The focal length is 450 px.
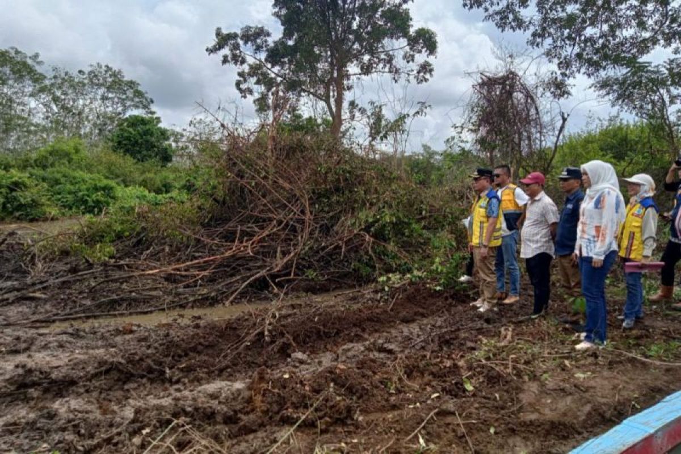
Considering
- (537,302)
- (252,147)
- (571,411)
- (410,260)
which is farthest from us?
(252,147)

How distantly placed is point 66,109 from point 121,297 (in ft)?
98.0

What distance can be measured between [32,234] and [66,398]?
9.34 m

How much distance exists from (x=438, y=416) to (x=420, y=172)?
816 centimetres

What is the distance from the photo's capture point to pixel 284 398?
10.8ft

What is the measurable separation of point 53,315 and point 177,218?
314 centimetres

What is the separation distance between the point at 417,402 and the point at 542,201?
2759 mm

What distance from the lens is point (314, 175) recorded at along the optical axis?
8.59 m

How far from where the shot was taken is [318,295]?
277 inches

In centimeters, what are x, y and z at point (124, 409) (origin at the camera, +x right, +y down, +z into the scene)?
(-158, 133, 331)

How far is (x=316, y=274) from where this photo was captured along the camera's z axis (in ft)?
24.3

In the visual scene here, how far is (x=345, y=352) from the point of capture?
4395mm

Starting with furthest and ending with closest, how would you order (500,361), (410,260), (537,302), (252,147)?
(252,147) → (410,260) → (537,302) → (500,361)

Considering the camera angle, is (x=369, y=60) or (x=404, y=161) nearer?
(x=404, y=161)

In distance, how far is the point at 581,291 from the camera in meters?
4.80

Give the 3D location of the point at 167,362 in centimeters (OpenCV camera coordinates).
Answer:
(-159, 124, 416)

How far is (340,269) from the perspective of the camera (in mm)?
7598

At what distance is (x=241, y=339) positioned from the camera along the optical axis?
468cm

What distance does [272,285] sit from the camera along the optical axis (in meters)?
6.93

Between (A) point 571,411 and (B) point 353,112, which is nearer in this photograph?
(A) point 571,411

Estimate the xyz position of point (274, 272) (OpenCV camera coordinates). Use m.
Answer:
(-1.06, 0.73, 7.24)

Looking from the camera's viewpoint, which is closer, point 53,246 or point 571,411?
point 571,411

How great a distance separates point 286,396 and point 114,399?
1436mm
